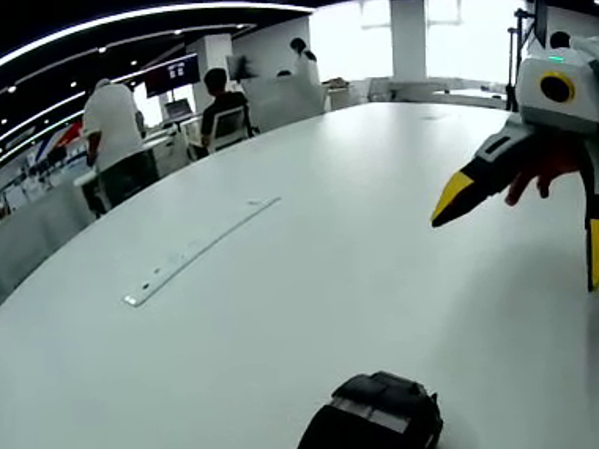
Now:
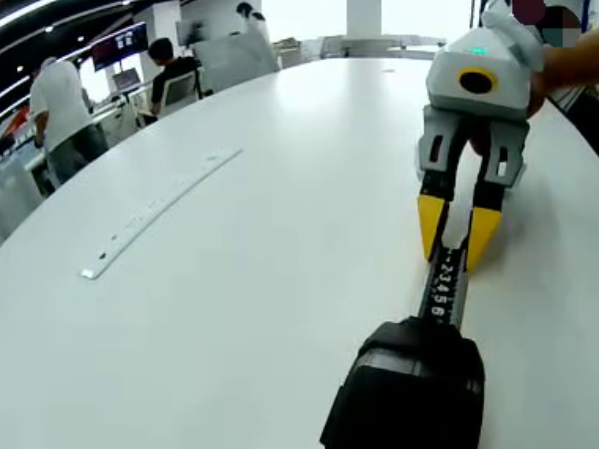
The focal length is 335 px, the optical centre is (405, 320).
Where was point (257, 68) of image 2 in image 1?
[306, 108]
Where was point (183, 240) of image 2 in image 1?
[223, 278]
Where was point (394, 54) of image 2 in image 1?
[439, 99]
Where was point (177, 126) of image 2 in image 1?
[226, 164]
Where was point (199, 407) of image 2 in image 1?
[219, 425]
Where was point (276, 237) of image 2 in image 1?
[304, 285]
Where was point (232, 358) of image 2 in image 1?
[252, 389]
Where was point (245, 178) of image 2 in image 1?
[283, 225]
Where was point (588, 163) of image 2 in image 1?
out of view
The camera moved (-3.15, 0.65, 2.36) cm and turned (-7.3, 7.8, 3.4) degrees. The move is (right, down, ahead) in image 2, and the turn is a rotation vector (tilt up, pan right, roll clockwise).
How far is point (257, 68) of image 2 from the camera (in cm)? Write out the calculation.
In image 1: (306, 108)
Lens distortion: too large to triangulate
Depth by eye ≈ 126.2 cm
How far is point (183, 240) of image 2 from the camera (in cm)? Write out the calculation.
In image 1: (223, 278)
Lens distortion: too large to triangulate
Depth by eye ≈ 27.1 cm
